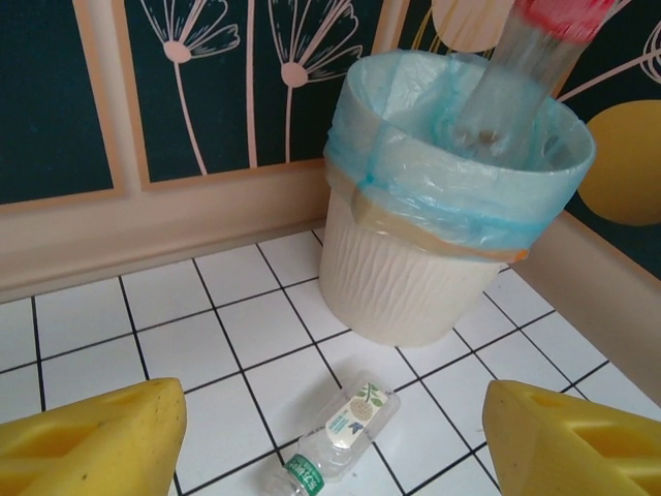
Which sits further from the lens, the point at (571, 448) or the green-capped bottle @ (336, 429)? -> the green-capped bottle @ (336, 429)
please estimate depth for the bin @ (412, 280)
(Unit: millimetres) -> around 441 millimetres
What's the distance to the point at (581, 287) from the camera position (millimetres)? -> around 675 millimetres
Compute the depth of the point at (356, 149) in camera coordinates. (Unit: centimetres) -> around 39 centimetres
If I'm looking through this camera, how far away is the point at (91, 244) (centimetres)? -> around 55 centimetres
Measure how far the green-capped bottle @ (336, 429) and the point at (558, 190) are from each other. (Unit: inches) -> around 12 inches
